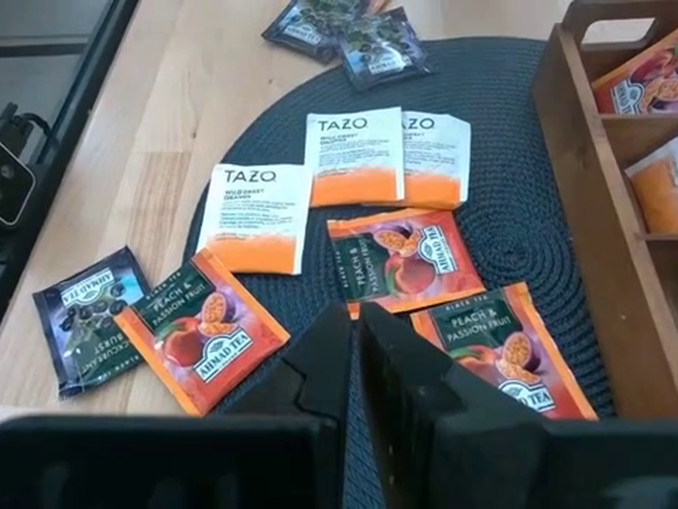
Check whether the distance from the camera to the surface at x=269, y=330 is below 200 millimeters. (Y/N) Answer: N.
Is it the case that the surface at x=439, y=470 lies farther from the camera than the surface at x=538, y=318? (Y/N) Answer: N.
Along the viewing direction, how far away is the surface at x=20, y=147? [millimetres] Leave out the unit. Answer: 295
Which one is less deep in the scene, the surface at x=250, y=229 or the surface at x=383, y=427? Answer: surface at x=383, y=427
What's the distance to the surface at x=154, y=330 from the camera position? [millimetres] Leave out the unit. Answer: 246
